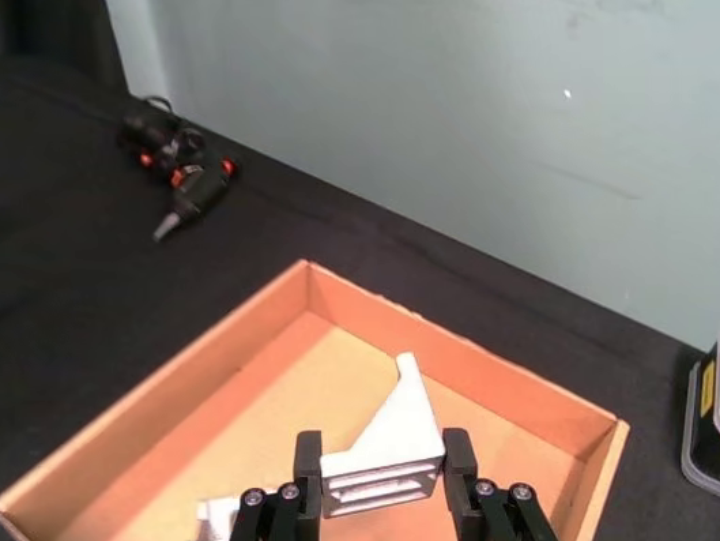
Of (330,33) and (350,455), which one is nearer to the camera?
(350,455)

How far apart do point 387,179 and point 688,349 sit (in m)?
0.516

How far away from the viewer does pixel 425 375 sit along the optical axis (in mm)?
324

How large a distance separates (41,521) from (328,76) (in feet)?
2.231

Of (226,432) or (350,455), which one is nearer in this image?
(350,455)

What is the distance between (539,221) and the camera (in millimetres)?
689

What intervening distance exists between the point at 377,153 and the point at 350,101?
3.29 inches

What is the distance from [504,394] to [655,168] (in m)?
0.402

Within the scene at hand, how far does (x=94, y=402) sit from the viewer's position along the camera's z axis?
0.289 m

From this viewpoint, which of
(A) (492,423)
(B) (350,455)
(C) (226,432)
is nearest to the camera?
(B) (350,455)

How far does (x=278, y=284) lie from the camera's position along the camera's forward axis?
0.317 metres

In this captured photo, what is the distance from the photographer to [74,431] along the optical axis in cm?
27.4

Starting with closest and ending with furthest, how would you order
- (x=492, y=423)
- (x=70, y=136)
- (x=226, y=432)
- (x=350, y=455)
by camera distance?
(x=350, y=455), (x=226, y=432), (x=492, y=423), (x=70, y=136)

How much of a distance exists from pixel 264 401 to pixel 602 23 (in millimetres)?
493

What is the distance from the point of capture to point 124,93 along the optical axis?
589 millimetres

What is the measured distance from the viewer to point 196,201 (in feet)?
1.367

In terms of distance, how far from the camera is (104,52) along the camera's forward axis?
2.785 ft

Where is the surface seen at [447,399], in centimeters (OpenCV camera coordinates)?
(5.0, 7.5, 31.1)

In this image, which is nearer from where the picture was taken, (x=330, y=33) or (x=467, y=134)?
(x=467, y=134)

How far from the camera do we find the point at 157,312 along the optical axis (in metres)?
0.344

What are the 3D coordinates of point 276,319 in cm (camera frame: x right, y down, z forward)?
(-5.1, 3.0, 32.8)

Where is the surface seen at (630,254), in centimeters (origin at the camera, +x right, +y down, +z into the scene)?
(31.8, -1.9, 63.9)

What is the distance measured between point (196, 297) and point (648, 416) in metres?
0.290
